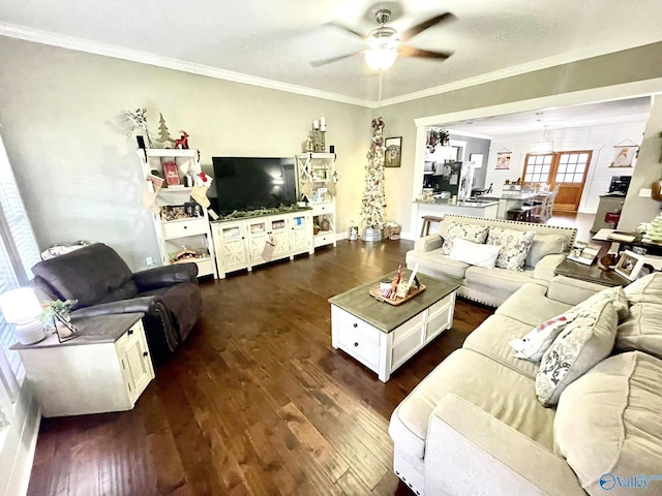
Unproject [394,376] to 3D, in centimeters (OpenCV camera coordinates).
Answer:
(46, 92, 199)

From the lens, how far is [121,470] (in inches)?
54.9

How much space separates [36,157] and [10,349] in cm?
228

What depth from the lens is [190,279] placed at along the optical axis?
266 cm

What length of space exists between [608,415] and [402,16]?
3001 millimetres

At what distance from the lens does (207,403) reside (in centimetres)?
179

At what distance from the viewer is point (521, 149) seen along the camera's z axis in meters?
9.20

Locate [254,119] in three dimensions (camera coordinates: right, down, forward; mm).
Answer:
(-1145, -1939, 4176)

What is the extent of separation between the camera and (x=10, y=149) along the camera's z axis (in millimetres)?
2670

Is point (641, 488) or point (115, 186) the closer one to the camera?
point (641, 488)

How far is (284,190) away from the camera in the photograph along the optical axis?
177 inches

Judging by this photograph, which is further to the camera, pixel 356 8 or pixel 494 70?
pixel 494 70

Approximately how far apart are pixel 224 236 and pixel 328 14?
2713 millimetres

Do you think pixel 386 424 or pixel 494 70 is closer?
pixel 386 424

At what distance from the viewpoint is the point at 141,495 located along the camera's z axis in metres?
1.29

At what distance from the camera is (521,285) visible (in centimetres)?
253

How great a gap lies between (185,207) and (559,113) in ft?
24.4

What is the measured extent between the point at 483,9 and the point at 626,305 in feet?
8.16

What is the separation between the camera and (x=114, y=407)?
1.71 m

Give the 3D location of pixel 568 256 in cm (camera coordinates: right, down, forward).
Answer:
(212, 8, 247)

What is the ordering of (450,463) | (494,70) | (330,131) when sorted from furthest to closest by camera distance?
1. (330,131)
2. (494,70)
3. (450,463)

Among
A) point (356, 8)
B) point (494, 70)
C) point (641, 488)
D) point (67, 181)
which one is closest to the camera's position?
point (641, 488)

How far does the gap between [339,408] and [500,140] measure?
430 inches
